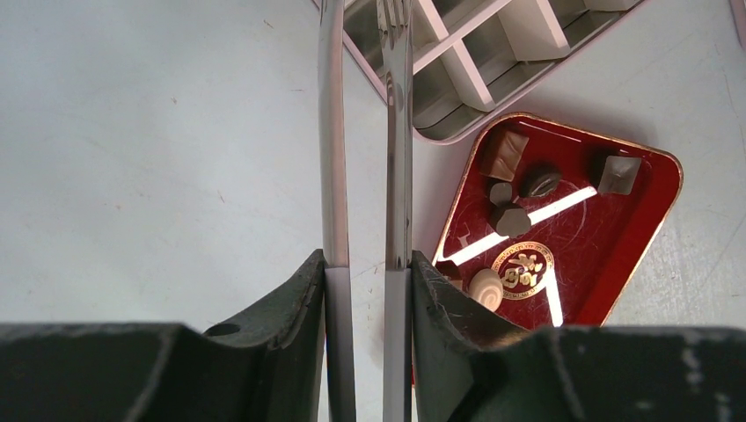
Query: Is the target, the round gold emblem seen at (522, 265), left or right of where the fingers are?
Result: right
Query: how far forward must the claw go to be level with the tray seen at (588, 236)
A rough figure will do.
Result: about 10 centimeters
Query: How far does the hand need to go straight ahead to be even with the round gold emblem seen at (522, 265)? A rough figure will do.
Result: about 8 centimeters
